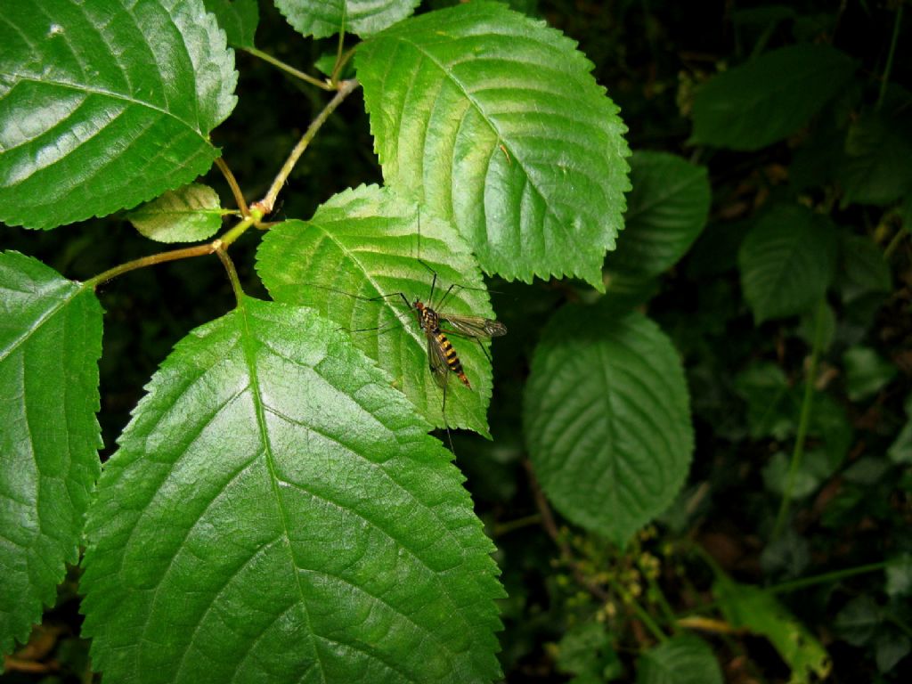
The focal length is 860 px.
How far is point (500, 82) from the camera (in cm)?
13.4
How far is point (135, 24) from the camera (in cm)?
12.8
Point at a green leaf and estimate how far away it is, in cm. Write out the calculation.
Pixel: (378, 270)
Endpoints: (313, 217), (490, 397)
Size in the image = √((490 - 313)² + (397 - 217)²) = 252 px
Actual size ≈ 3.8 cm
Depth = focal length × actual size / size in the image = 860 × 3.8 / 252 = 13.0 cm
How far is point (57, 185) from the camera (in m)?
0.125
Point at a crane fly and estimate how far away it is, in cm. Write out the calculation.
Pixel: (430, 326)
Endpoints: (392, 253), (470, 410)
Size in the image = √((470 - 392)² + (410 - 253)²) = 175 px
Actual size ≈ 2.7 cm
Depth = focal length × actual size / size in the image = 860 × 2.7 / 175 = 13.3 cm
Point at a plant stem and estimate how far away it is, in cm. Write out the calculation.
Pixel: (801, 420)
Endpoints: (775, 539), (825, 298)
Size in the image = √((825 - 775)² + (539 - 298)²) = 246 px
Actual size ≈ 8.1 cm
Depth = focal length × actual size / size in the image = 860 × 8.1 / 246 = 28.3 cm
